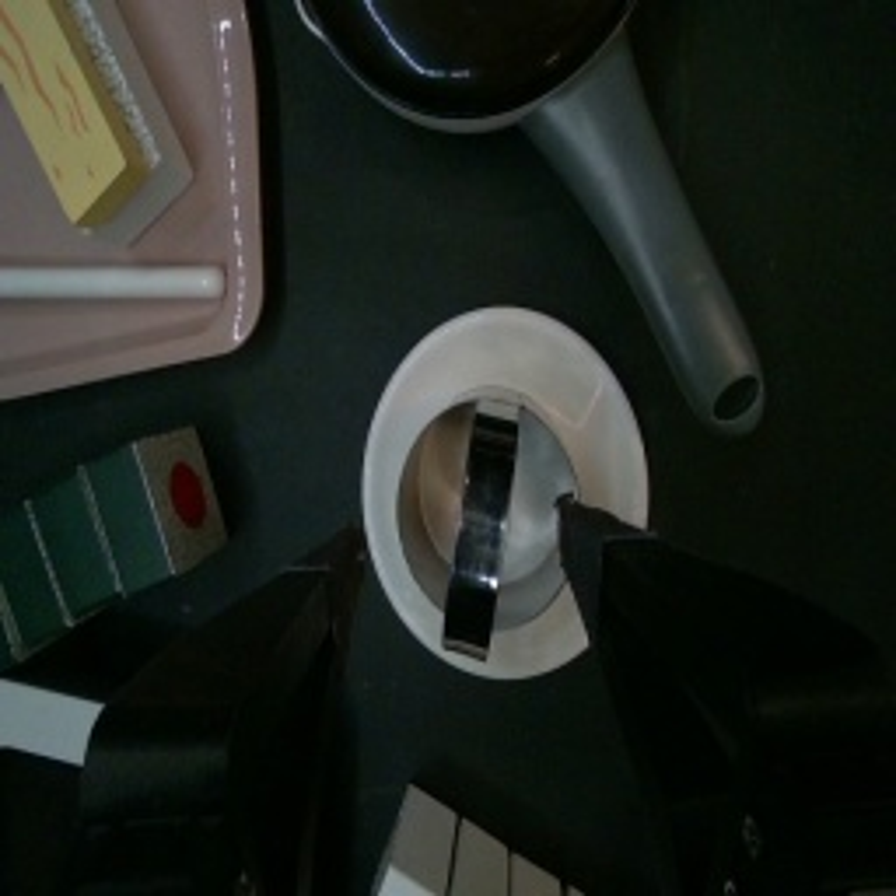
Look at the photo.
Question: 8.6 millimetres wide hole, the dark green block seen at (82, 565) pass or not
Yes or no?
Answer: no

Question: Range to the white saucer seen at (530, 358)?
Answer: 194 millimetres

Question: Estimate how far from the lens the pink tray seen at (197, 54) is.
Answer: 207 millimetres

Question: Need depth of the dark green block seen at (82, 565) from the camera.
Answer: 191 millimetres

